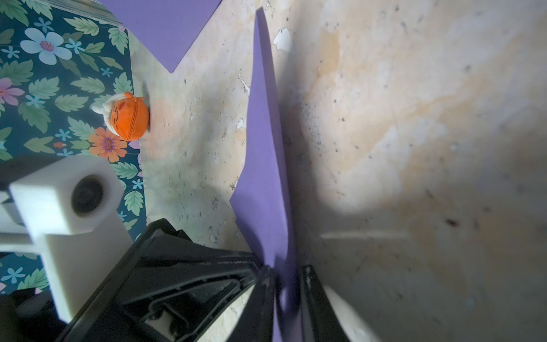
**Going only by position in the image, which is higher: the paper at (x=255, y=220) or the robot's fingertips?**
the paper at (x=255, y=220)

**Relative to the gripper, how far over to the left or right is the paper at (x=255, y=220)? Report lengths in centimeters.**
left by 1.7 cm

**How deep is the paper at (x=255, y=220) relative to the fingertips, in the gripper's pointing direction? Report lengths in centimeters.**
3.0 cm

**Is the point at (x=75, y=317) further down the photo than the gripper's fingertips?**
yes

